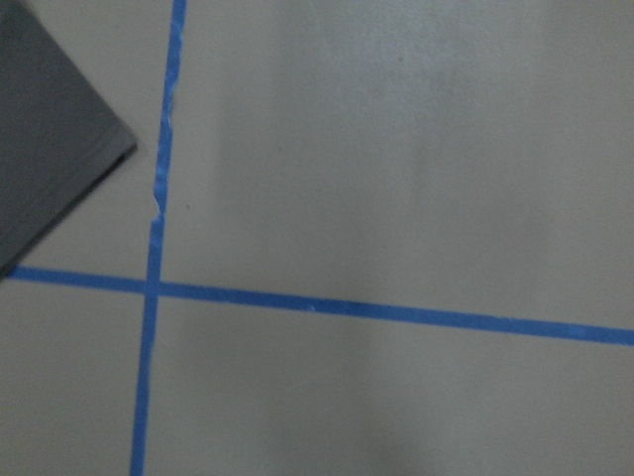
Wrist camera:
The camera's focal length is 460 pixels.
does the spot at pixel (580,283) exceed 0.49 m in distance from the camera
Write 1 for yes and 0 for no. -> 0
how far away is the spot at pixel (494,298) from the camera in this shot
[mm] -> Around 299 mm.
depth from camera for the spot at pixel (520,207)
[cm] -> It's 29.8 cm away.
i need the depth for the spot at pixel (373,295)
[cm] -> Approximately 30.6 cm.
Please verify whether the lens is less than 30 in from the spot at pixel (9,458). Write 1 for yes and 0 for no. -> 1
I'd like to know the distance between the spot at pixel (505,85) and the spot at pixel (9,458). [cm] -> I'd say 43.2 cm.
